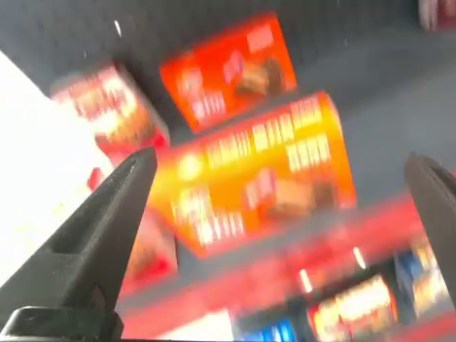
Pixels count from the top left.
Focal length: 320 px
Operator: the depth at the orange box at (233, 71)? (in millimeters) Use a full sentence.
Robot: The camera is separated from the orange box at (233, 71) by 421 mm.
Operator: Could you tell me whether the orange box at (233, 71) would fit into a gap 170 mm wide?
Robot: yes
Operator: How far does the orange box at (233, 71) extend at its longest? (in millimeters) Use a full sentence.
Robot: The estimated length of the orange box at (233, 71) is 161 mm.
